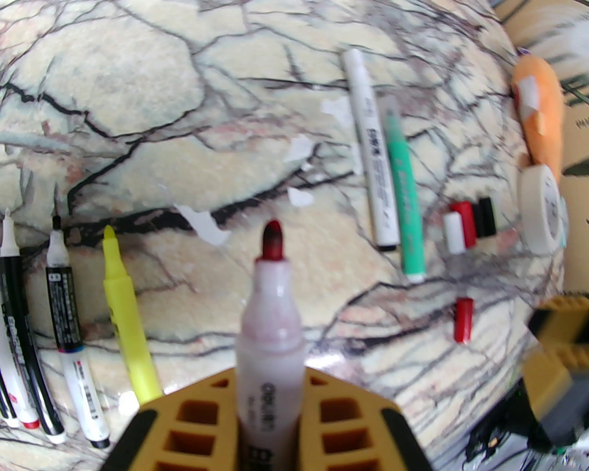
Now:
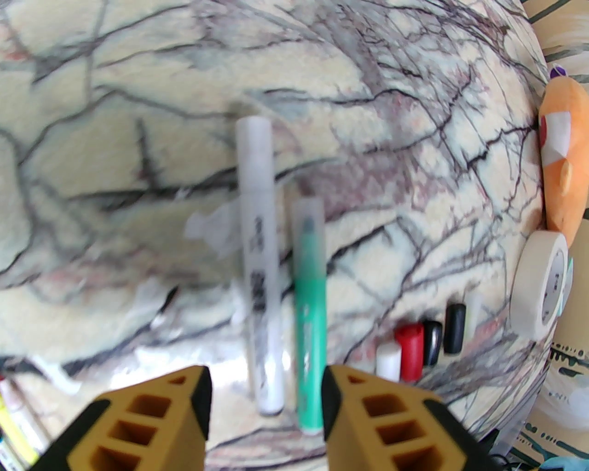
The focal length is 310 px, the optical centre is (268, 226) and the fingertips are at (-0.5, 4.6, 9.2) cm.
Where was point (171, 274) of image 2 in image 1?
[315, 133]
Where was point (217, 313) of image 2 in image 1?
[345, 165]
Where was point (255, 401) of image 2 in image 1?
[380, 235]
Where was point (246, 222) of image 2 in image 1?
[360, 100]
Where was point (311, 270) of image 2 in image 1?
[398, 138]
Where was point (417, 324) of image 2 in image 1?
[464, 203]
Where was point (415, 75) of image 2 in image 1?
[424, 50]
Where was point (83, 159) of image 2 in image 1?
[250, 58]
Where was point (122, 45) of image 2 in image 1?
[263, 5]
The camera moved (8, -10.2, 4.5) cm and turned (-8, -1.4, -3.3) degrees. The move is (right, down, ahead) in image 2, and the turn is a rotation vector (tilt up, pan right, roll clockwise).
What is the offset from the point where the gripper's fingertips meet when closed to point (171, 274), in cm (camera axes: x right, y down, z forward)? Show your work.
Match in image 1: (315, 133)
Lens distortion: small
Without the rotation = (315, 133) rotated by (8, 1.4, 3.3) degrees = (332, 86)
Disparity in y = 86 - 274 = -188 px
Pixels from centre = 86 - 226 = -140 px
Depth = (focal length * move down - pixels from centre * move ahead) / disparity = (310 * (-10.2) - (-140) * 4.5) / (-188) = (-3162 - (-630)) / (-188) = -2532 / (-188) = 13.5 cm
Right of the camera: about -4.4 cm
Down from the camera: about 2.2 cm
From the fingertips = (right, down, depth) - fingertips = (-4.4, 2.2, 13.5) - (-0.5, 4.6, 9.2) = (-3.9, -2.4, 4.3) cm
Between the fingers? no
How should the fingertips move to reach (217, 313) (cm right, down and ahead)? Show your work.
Match in image 1: (345, 165)
Lens distortion: small
Without the rotation = (345, 165) rotated by (8, 1.4, 3.3) degrees = (361, 123)
Disparity in y = 123 - 313 = -190 px
Pixels from centre = 123 - 226 = -103 px
Depth = (focal length * move down - pixels from centre * move ahead) / disparity = (310 * (-10.2) - (-103) * 4.5) / (-190) = (-3162 - (-463.5)) / (-190) = -2698.5 / (-190) = 14.2 cm
Right of the camera: about -2.4 cm
Down from the camera: about 4.2 cm
From the fingertips = (right, down, depth) - fingertips = (-2.4, 4.2, 14.2) - (-0.5, 4.6, 9.2) = (-1.9, -0.4, 5.0) cm
Between the fingers? no
